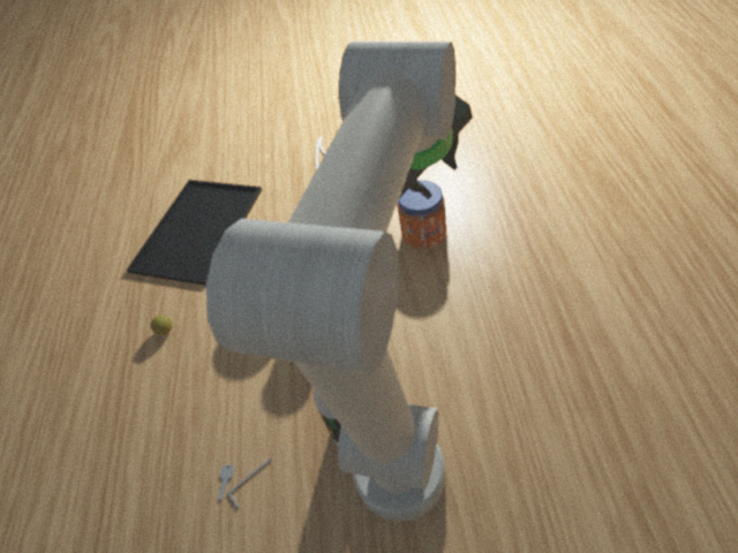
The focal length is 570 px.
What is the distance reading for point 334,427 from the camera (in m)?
0.729

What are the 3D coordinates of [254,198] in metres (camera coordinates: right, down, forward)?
(-0.225, -0.153, 1.118)

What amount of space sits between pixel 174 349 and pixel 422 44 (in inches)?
25.22

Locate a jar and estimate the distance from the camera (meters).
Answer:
(423, 217), 0.922 meters

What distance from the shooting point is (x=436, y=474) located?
0.703 metres

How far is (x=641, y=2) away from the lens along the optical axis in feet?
4.492

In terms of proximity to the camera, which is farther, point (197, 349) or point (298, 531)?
point (197, 349)

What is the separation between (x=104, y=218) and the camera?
1.165m

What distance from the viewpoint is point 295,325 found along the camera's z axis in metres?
0.326

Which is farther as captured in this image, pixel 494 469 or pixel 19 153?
pixel 19 153

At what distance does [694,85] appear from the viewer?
1147 millimetres

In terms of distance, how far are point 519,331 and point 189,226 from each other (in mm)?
651

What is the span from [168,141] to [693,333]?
111.3 centimetres

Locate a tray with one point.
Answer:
[193,230]

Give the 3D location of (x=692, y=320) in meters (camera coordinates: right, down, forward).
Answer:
(0.466, 0.064, 0.820)

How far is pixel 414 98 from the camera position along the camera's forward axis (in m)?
0.496

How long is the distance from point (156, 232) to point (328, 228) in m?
0.849

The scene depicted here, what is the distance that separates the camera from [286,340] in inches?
13.18

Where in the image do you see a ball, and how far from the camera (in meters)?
[160,325], 0.926 meters

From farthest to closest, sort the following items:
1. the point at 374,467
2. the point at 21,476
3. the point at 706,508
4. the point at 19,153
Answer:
the point at 19,153 > the point at 21,476 > the point at 706,508 > the point at 374,467
